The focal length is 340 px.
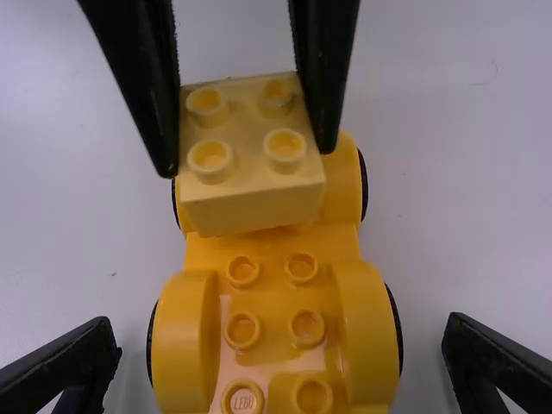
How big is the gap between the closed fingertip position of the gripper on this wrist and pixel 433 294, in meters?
0.053

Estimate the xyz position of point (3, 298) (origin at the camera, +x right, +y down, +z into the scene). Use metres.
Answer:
(-0.094, 0.030, 0.115)

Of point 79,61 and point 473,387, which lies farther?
point 79,61

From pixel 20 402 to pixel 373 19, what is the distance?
222 millimetres

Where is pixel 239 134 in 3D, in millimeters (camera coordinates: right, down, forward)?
(-9, -18, 79)

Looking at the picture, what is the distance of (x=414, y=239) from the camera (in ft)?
0.395

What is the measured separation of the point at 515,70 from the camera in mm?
166

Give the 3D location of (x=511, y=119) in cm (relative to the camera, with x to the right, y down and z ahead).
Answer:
(10.4, -4.1, 14.9)

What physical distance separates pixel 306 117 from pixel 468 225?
8.0 centimetres

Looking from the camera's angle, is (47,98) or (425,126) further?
(47,98)

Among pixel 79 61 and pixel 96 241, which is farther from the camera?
pixel 79 61

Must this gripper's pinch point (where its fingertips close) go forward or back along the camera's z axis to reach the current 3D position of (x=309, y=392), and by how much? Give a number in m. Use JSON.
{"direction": "back", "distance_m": 0.017}

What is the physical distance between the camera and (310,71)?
0.241 ft

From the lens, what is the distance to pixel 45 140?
155 mm

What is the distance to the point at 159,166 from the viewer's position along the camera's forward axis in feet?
0.243

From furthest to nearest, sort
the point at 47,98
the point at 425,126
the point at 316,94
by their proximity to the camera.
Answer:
the point at 47,98 → the point at 425,126 → the point at 316,94

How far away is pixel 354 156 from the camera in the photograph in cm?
10.1

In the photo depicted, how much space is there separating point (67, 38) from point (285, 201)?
0.200m

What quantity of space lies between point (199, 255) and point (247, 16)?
165 mm

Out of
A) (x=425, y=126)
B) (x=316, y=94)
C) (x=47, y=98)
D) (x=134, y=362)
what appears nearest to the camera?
(x=316, y=94)

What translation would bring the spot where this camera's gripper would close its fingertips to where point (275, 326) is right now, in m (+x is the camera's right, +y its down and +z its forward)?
(-0.001, -0.005, -0.009)

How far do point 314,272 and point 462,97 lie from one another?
4.86 inches

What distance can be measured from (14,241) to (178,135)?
0.097m

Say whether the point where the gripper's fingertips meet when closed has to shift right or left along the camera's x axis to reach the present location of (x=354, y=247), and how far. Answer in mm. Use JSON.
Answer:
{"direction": "right", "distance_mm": 21}

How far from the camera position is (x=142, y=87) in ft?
0.208

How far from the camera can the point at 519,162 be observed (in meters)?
0.136

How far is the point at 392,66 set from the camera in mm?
171
